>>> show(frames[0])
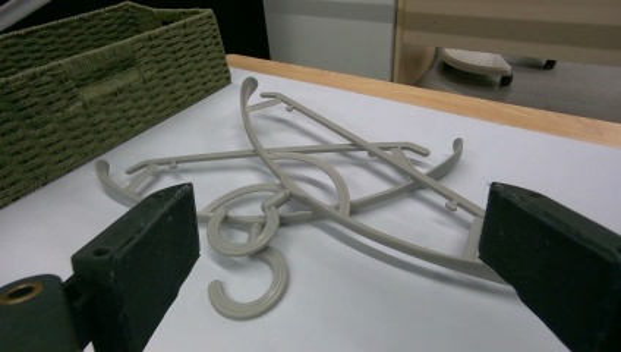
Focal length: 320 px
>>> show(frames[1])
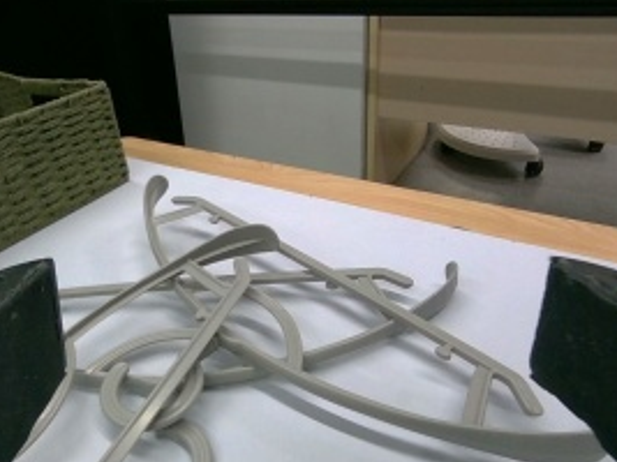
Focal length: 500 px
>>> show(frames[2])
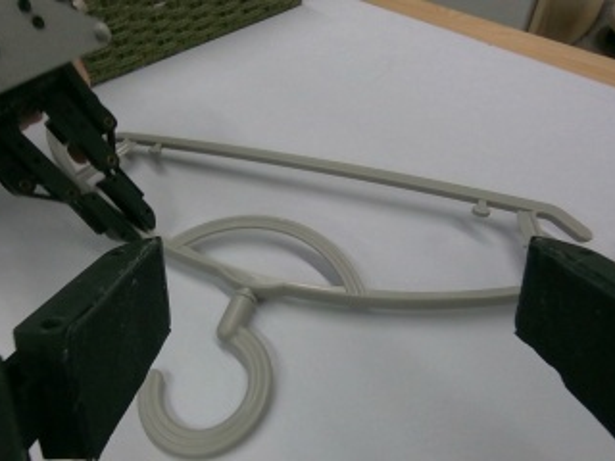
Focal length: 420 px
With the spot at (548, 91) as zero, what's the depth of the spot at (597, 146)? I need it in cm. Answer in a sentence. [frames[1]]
The additional distance from the camera to the spot at (597, 146), beyond the spot at (548, 91), is 68.5 centimetres.
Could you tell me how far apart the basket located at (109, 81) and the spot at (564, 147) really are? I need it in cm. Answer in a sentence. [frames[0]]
The straight-line distance between the basket located at (109, 81) and the spot at (564, 147) is 55.5 centimetres.
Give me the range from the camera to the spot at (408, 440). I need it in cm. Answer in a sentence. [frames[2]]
The range from the camera to the spot at (408, 440) is 18.1 centimetres.
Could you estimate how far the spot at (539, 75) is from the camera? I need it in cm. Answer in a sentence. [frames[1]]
As far as I can tell, the spot at (539, 75) is 133.8 centimetres from the camera.
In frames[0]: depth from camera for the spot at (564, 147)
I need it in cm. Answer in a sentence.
The estimated depth of the spot at (564, 147) from the camera is 34.3 centimetres.
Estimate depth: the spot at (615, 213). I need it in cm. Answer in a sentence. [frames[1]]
The spot at (615, 213) lies at roughly 161.7 centimetres from the camera.
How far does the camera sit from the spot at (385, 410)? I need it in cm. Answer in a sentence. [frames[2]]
The spot at (385, 410) lies at roughly 19.1 centimetres from the camera.
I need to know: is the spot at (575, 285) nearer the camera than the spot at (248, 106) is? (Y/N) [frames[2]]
Y
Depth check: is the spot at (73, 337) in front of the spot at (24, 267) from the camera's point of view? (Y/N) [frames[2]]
Y
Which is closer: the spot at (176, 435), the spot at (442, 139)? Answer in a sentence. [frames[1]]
Weighing the spot at (176, 435) against the spot at (442, 139) for camera distance, the nearer is the spot at (176, 435).
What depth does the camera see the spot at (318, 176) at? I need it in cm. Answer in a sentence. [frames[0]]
From the lens, the spot at (318, 176) is about 34.9 centimetres away.
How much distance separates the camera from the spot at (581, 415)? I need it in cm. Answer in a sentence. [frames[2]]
The spot at (581, 415) lies at roughly 18.4 centimetres from the camera.
